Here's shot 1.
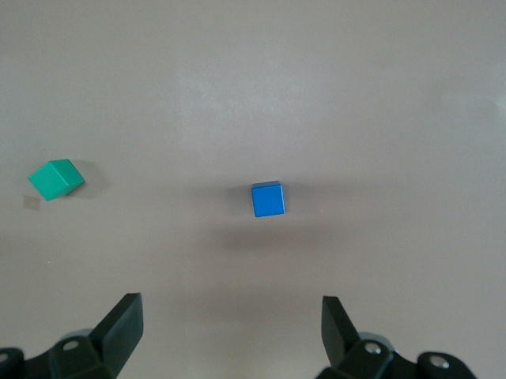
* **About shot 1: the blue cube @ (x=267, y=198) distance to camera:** 19.8 inches
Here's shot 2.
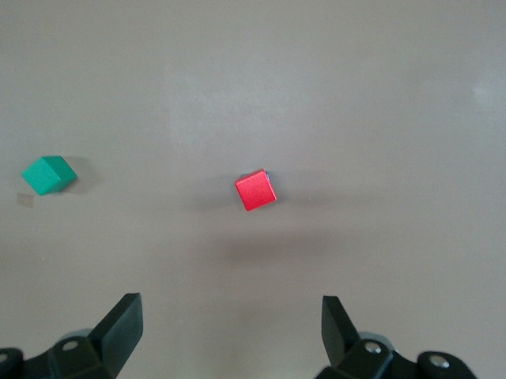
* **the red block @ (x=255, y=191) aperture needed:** 2.1 inches
